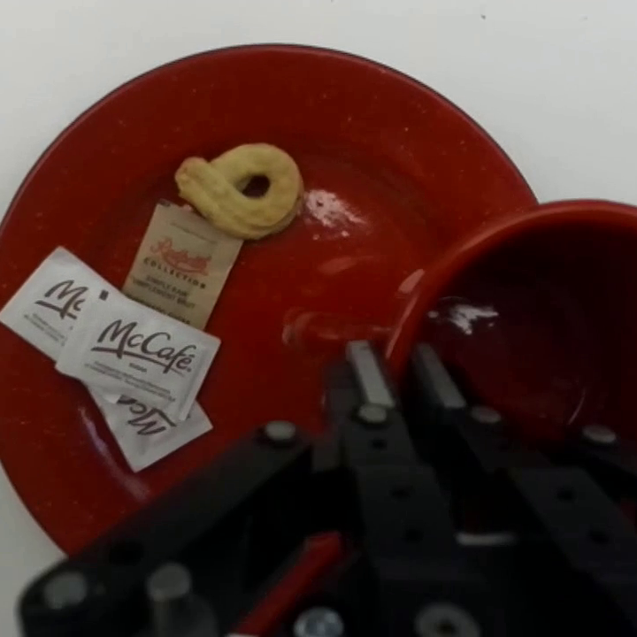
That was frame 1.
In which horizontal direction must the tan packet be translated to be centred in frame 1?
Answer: right
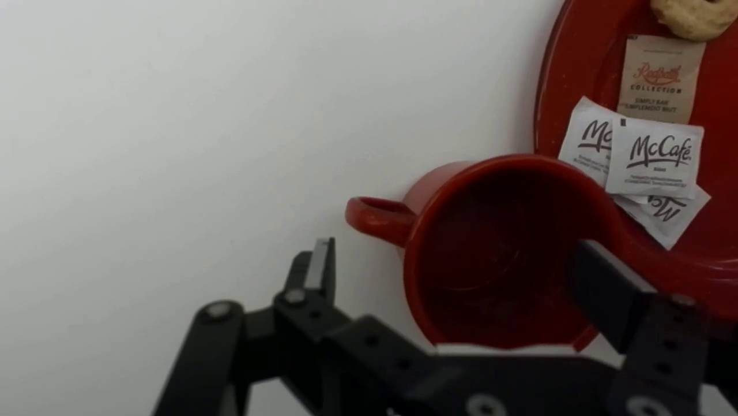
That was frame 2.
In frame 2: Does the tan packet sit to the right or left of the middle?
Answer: right
